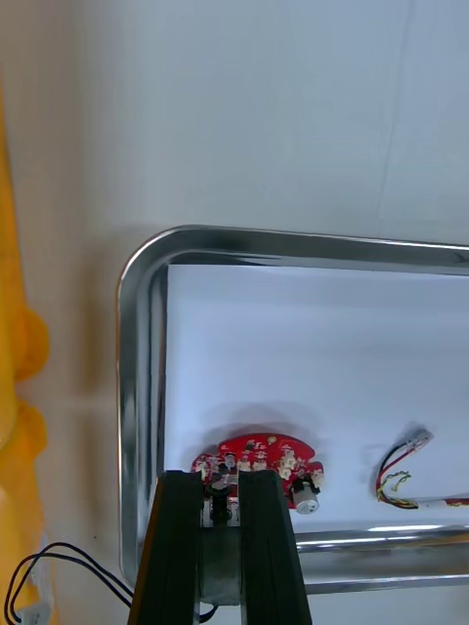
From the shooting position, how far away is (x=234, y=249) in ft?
0.629

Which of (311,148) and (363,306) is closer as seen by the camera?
(311,148)

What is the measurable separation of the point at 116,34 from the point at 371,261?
16.8cm

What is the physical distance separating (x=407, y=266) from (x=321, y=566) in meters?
0.230

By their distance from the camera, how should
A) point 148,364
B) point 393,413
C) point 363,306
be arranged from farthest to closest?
point 393,413 → point 363,306 → point 148,364

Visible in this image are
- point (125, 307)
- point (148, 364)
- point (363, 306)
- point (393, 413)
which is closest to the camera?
point (125, 307)

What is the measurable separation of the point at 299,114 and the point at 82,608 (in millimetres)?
387

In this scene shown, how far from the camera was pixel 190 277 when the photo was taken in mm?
219

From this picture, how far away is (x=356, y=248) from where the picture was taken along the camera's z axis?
0.647ft

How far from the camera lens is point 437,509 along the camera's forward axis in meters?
0.304

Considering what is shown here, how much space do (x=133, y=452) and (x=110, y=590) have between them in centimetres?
16.3

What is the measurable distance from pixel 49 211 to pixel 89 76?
7.0 centimetres

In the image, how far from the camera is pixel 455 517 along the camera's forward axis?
0.309 meters

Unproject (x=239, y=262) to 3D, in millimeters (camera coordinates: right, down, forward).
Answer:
(8, -23, 218)

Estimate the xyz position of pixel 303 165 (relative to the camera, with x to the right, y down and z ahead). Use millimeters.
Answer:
(43, -75, 208)

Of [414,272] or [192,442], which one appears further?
[192,442]

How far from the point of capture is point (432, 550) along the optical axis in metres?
0.298

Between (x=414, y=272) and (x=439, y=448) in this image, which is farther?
(x=439, y=448)

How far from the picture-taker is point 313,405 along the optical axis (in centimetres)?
25.8

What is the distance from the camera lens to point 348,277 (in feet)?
0.758

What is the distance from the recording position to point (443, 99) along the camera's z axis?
0.205 m

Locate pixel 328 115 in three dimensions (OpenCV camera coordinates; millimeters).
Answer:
(55, -99, 202)

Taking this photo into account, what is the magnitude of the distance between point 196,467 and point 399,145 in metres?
0.228
